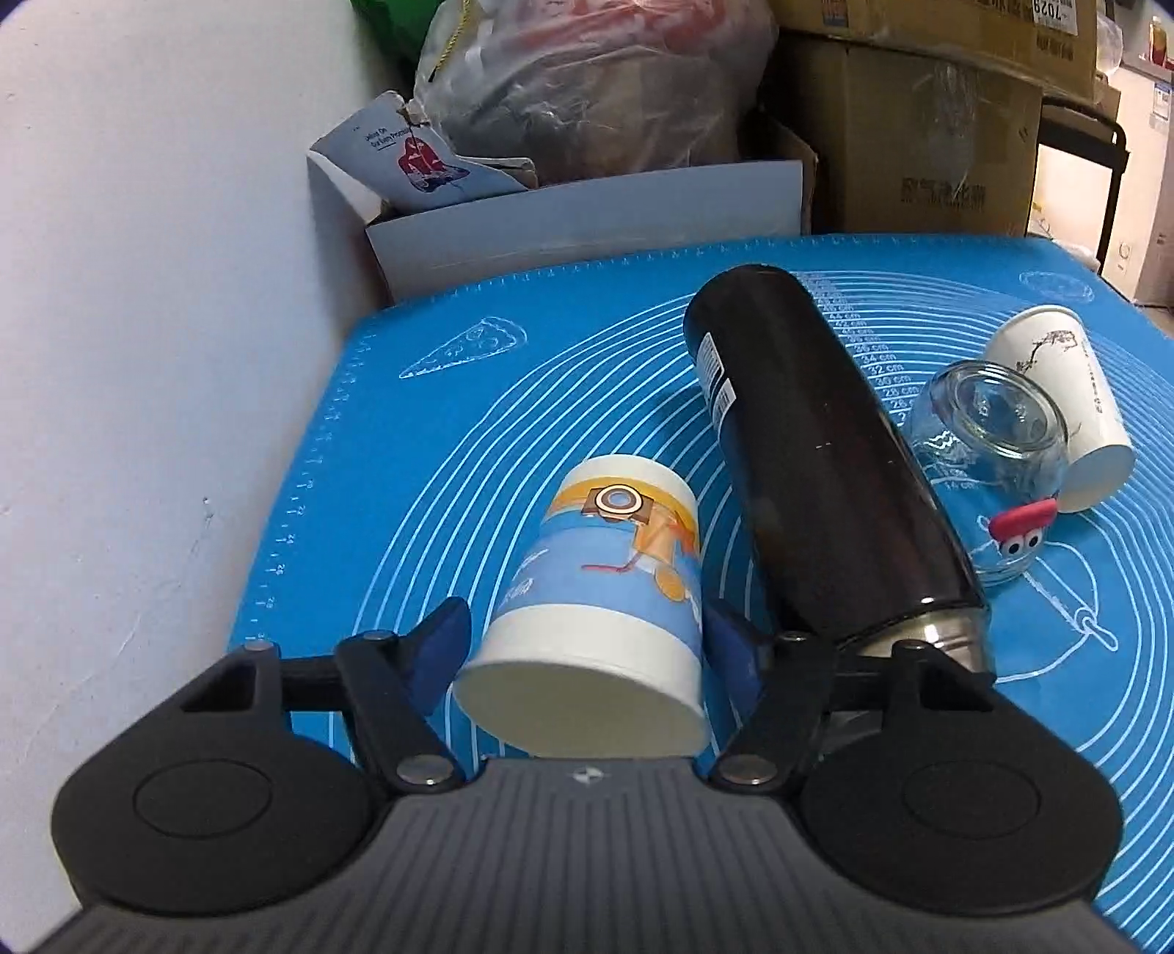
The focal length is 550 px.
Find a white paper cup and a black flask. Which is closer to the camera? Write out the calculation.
White paper cup: pixel (585, 664), depth ≈ 10.4 cm
Black flask: pixel (862, 558), depth ≈ 12.5 cm
Depths: 10.4 < 12.5
Answer: white paper cup
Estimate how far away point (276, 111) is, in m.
0.284
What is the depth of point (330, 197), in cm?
37.2
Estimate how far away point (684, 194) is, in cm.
37.3
